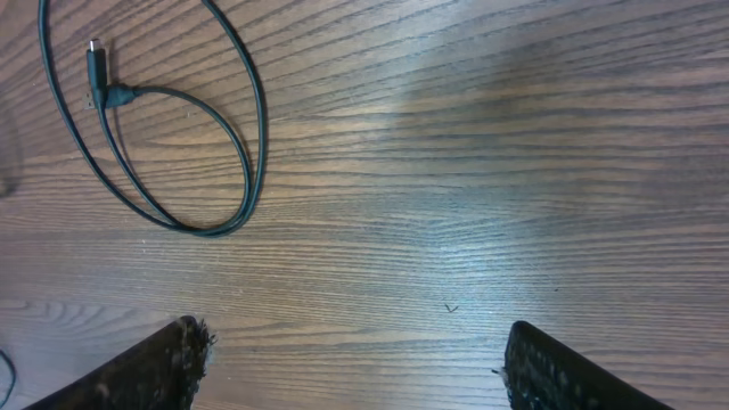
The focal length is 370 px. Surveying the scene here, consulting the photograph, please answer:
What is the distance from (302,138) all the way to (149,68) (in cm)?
11.6

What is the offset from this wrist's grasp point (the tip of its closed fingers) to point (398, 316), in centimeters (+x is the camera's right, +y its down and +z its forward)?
(2.7, 4.6, 17.2)

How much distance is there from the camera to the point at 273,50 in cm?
21.2

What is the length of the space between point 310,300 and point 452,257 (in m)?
0.12

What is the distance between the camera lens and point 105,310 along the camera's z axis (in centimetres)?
39.2

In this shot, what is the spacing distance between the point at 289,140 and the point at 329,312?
0.449 feet

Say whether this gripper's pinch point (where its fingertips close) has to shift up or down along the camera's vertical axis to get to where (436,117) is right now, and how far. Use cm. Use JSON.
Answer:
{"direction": "up", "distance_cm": 8.1}

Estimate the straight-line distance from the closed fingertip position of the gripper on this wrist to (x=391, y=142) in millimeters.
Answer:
138

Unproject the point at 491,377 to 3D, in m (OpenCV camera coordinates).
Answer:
(0.093, 0.125, 0.263)

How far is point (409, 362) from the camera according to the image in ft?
0.93

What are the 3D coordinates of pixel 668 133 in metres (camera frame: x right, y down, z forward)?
(0.141, -0.032, 0.169)

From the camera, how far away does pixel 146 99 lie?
0.26 m

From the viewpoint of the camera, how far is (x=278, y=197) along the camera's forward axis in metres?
0.26

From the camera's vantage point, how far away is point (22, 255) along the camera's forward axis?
0.40m

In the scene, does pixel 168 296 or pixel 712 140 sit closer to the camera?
pixel 712 140

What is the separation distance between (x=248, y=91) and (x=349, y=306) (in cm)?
16.7

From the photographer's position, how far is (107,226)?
330mm

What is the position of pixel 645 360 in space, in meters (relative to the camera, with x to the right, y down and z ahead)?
(0.171, 0.095, 0.220)

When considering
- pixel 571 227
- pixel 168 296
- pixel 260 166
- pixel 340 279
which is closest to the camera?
pixel 571 227

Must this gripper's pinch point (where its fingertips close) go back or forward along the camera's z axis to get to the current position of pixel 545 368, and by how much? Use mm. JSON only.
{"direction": "back", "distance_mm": 19}

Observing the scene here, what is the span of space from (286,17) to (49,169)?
0.27 metres

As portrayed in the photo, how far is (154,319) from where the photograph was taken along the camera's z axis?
1.213ft

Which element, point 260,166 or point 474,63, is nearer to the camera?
point 474,63

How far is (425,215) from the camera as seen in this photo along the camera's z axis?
22.5 cm

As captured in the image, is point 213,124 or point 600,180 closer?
point 600,180

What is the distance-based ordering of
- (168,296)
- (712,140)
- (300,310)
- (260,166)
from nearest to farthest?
(712,140)
(260,166)
(300,310)
(168,296)

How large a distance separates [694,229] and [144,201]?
364mm
